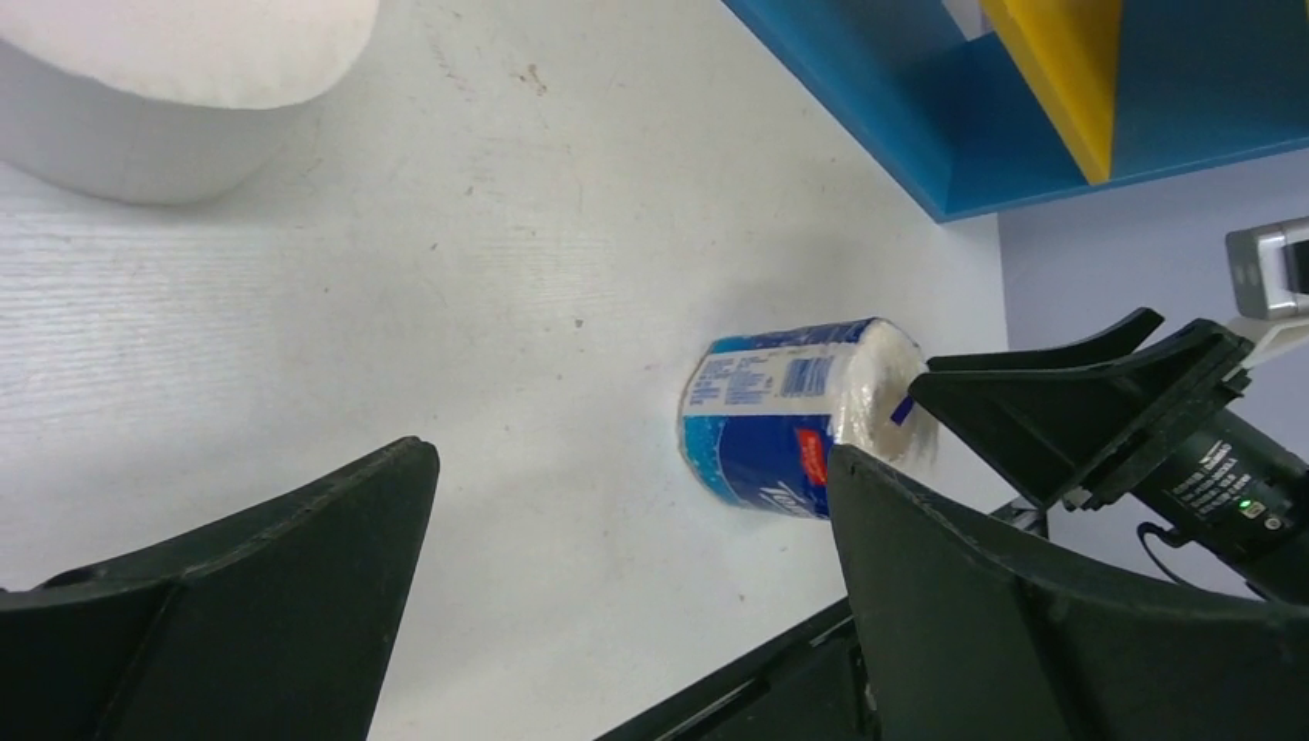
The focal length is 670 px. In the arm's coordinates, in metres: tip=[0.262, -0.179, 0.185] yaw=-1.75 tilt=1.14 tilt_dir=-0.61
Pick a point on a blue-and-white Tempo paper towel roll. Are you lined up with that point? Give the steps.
Blue-and-white Tempo paper towel roll: pixel (797, 389)
Where the gripper would land if lowered straight down: (358, 442)
Gap right in the image ~ 0.188 m
Gap up in the image ~ 0.029 m
Image right, in the arm's axes = (cos(yaw), sin(yaw)) = (cos(-1.75), sin(-1.75)) = (-0.178, -0.984)
Image up, in the arm's axes = (-sin(yaw), cos(yaw)) = (0.984, -0.178)
Move = gap right * image right + gap up * image up = 0.188 * (-0.178, -0.984) + 0.029 * (0.984, -0.178) = (-0.005, -0.190) m
Target = tip + move = (0.262, -0.179) + (-0.005, -0.190) = (0.257, -0.369) m
Distance to move = sqrt((-0.005)**2 + (-0.190)**2) = 0.190 m
Lined up (within 0.02 m)? 0.190 >= 0.02, so no
